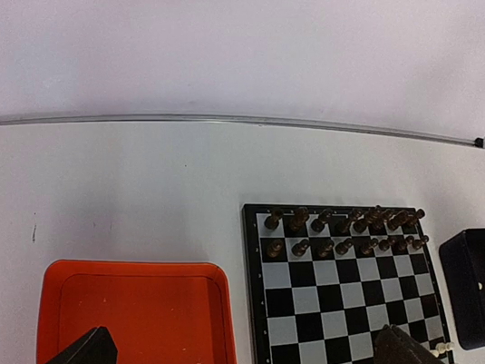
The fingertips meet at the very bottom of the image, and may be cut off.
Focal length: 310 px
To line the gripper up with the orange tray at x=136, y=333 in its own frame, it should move 11 cm to the left and 17 cm down.
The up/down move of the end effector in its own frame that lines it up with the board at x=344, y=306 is 18 cm down.
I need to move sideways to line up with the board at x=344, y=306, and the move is 12 cm to the right.
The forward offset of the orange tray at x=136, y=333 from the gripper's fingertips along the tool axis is 14 cm.
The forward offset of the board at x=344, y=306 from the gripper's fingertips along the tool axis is 19 cm.
